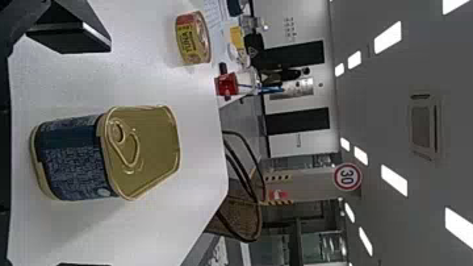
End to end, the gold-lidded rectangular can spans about 10.9 cm.
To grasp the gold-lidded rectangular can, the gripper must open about 4.7 cm.
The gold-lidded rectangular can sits 19.3 cm from the camera.
